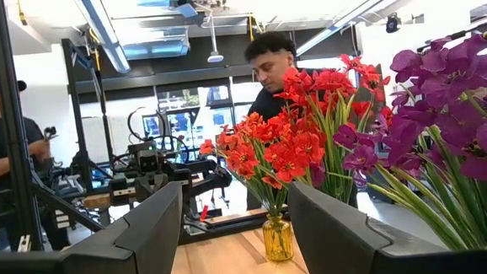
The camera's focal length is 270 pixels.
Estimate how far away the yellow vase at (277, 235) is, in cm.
59.0
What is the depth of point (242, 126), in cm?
50.3
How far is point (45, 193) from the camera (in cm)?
68.4
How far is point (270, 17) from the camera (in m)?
4.571
